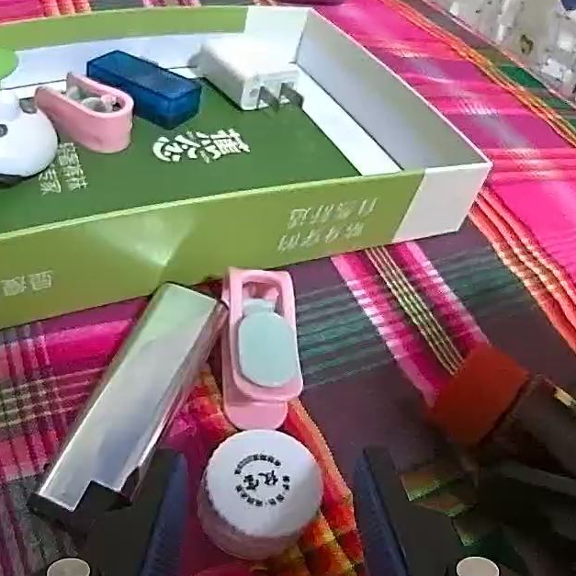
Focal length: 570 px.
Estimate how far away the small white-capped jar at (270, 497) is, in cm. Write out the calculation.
Actual size ≈ 2.6 cm
Opposite edges: (203, 475), (318, 514)
Apparent size = √((318 − 203)² + (514 − 475)²) = 121 px
Depth = focal length × actual size ÷ apparent size = 570 × 2.6 ÷ 121 = 12.2 cm
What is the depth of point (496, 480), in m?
0.13
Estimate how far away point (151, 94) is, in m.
0.22
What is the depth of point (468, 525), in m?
0.14
